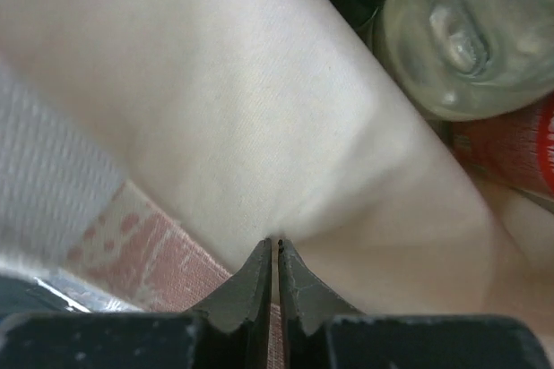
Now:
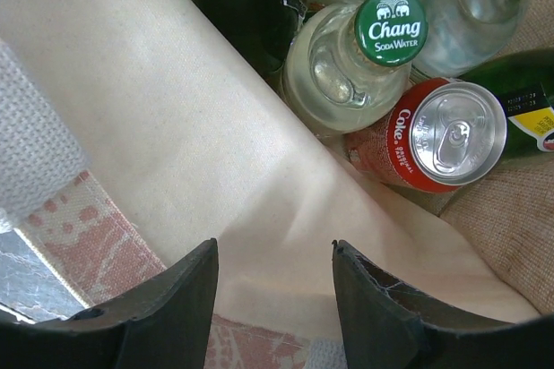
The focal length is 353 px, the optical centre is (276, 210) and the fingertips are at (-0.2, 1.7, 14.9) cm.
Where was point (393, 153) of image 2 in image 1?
[543, 154]
